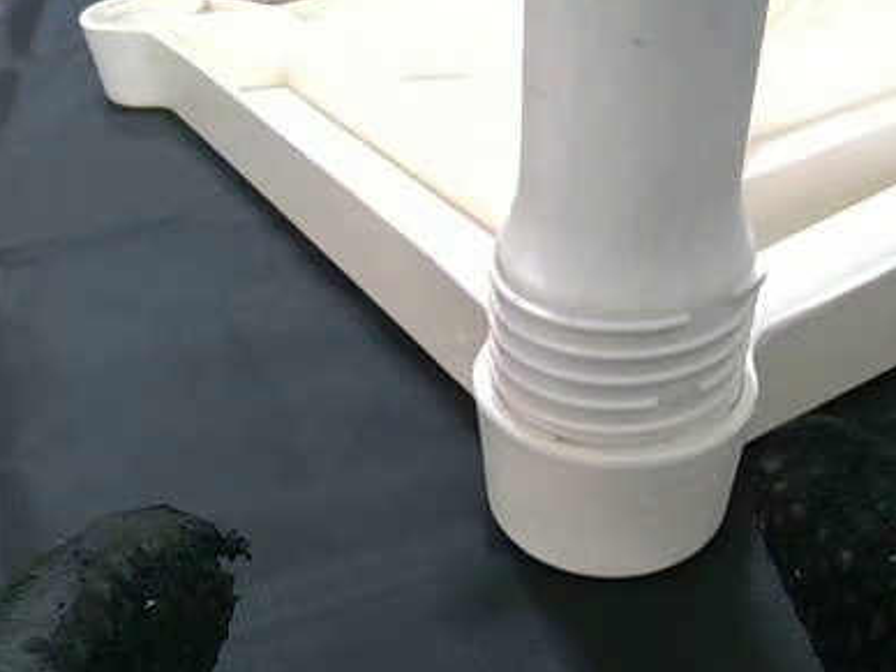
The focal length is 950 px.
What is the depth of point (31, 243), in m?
0.331
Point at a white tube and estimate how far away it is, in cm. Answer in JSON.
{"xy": [613, 379], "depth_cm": 15.6}
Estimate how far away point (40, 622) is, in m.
0.069
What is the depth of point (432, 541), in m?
0.209
